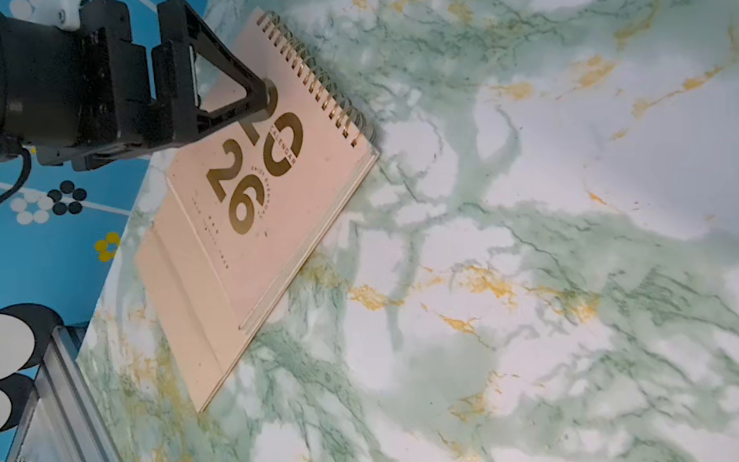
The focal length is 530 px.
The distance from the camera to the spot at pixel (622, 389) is 8 inches.
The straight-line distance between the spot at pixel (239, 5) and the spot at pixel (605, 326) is 13 inches.
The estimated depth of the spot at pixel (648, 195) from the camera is 8 inches.
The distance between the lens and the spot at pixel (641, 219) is 8 inches.
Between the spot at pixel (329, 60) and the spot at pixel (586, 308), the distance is 8 inches.
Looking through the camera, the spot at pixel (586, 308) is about 8 inches away.
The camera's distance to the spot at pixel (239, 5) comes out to 16 inches.
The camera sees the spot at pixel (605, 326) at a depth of 8 inches.
